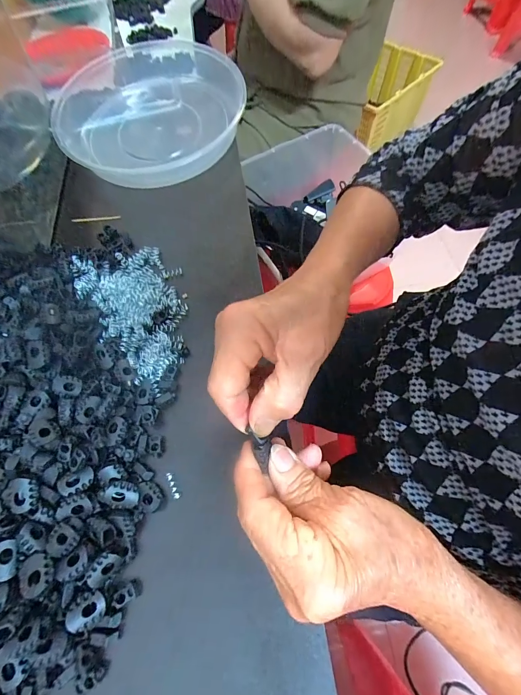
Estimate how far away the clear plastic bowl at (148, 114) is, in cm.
38.3
